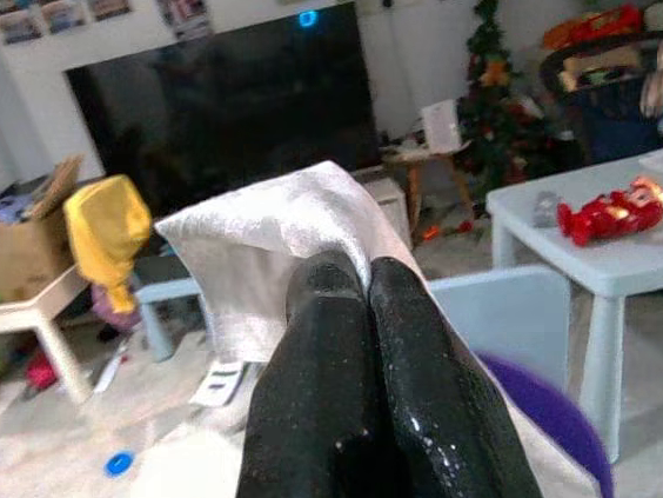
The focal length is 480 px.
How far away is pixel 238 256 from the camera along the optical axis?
116 millimetres

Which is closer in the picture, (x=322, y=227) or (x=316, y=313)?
(x=316, y=313)

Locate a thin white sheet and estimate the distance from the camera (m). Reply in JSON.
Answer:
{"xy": [273, 250], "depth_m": 0.109}

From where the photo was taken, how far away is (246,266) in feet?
0.38

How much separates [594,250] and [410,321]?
93.7 centimetres

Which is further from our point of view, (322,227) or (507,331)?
(507,331)

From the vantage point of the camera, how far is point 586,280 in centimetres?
87.6

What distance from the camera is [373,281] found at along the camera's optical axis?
84 mm

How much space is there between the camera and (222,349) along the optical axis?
141 millimetres

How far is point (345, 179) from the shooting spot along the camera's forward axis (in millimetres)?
111

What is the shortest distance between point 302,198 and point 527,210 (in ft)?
3.46

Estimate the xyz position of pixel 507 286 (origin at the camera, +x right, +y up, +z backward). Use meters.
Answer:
(0.211, -0.045, -0.579)

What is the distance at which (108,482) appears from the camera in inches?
46.36

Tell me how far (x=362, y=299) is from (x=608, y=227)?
947 millimetres

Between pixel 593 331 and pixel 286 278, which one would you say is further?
pixel 593 331

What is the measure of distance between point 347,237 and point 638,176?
1.27 metres

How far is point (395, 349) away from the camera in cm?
6.6

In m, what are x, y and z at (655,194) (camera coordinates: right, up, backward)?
(0.593, 0.099, -0.880)
